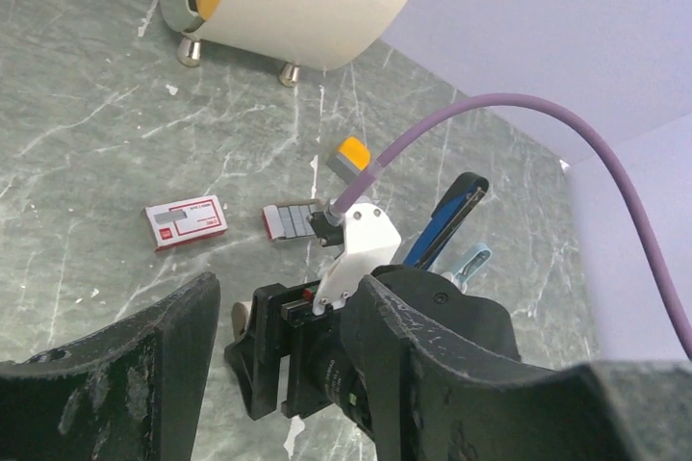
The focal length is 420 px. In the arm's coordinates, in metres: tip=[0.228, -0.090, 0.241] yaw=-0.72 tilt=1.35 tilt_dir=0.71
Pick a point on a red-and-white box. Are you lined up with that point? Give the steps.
Red-and-white box: pixel (187, 220)
Spot straight below the gripper: (138, 356)
Error right in the image ≈ 0.018 m
Error up in the image ≈ 0.117 m
Image right, in the arm's axes = (cos(yaw), sin(yaw)) = (cos(-0.72), sin(-0.72)) = (0.752, -0.659)
Image up, in the arm's axes = (-sin(yaw), cos(yaw)) = (0.659, 0.752)
Move = error right · image right + error up · image up = 0.018 · (0.752, -0.659) + 0.117 · (0.659, 0.752) = (0.091, 0.076) m
New position = tip + move = (0.228, -0.090) + (0.091, 0.076) = (0.319, -0.014) m
Length of the move = √(0.091² + 0.076²) = 0.119 m
Lined up (within 0.02 m)? 0.119 ≥ 0.02, so no
